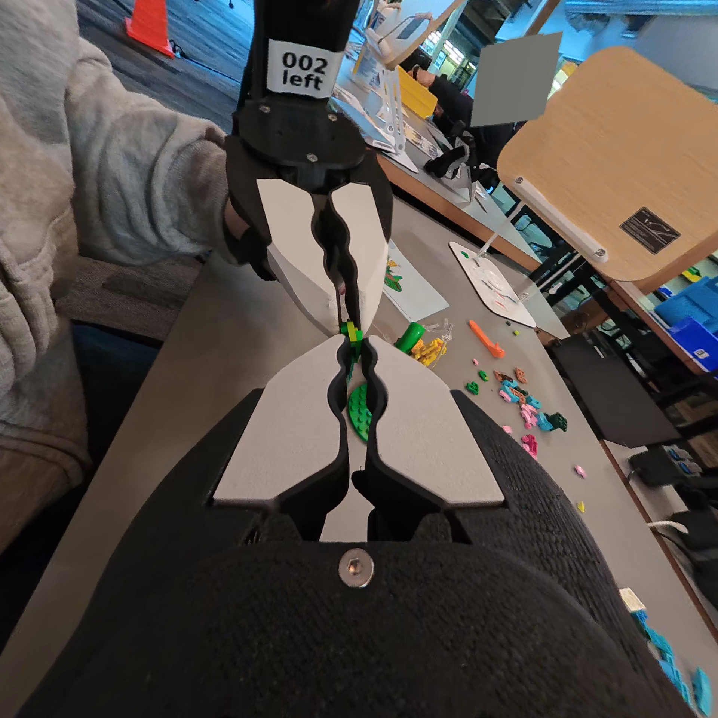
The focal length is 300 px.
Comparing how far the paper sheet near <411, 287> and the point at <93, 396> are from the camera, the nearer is the point at <93, 396>.
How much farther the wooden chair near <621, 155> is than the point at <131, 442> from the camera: 32.2 centimetres.
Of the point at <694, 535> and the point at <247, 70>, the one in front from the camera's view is the point at <694, 535>.
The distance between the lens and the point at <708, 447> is 159.5 centimetres.
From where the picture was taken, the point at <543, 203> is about 52.5 centimetres away.
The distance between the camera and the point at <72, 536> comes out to 13.3 centimetres.
